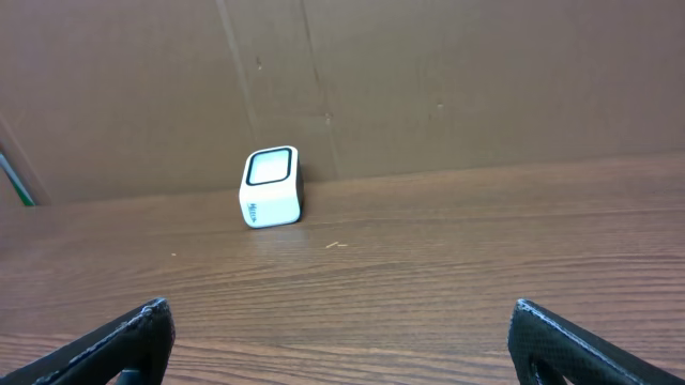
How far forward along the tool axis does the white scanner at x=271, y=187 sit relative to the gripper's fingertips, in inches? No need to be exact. about 16 in
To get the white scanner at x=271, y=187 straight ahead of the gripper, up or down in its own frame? down
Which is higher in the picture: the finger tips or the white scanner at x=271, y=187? the white scanner at x=271, y=187
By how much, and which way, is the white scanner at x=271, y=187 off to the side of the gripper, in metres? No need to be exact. 0.11 m left
